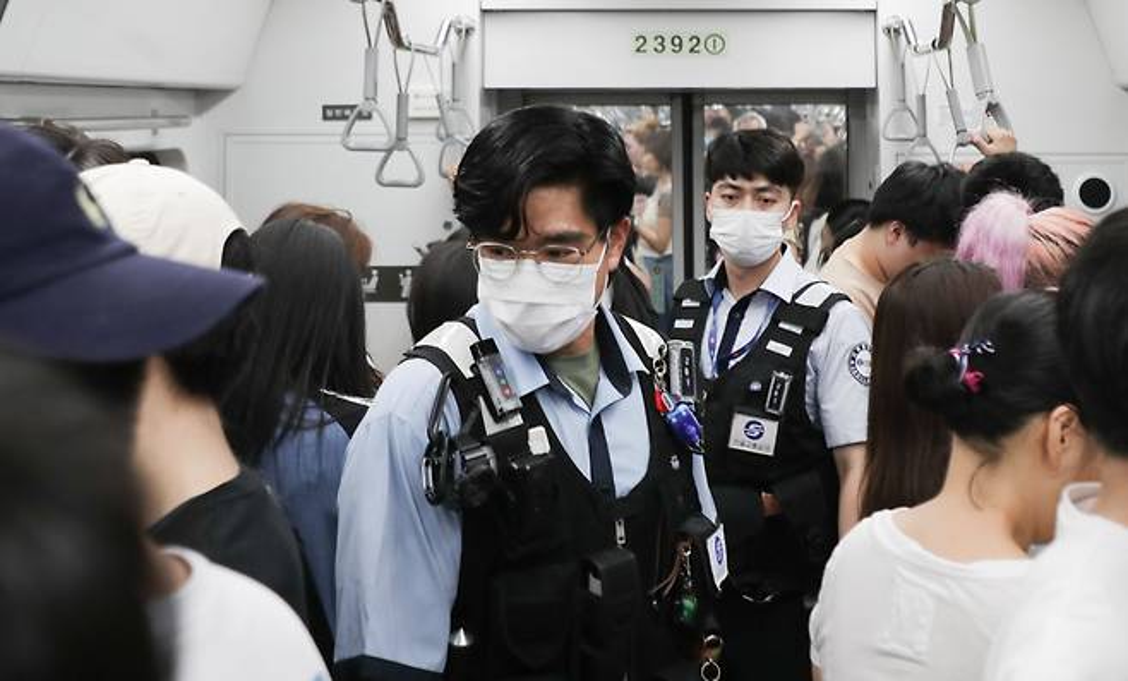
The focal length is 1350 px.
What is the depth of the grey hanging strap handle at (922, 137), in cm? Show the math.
Opposite edges: (923, 92), (914, 159)
True size ≈ 28.9 cm
Size in pixels = √((923 - 914)² + (159 - 92)²) = 68 px
Distance = focal length × true size / size in pixels = 1350 × 28.9 / 68 = 573.8 cm
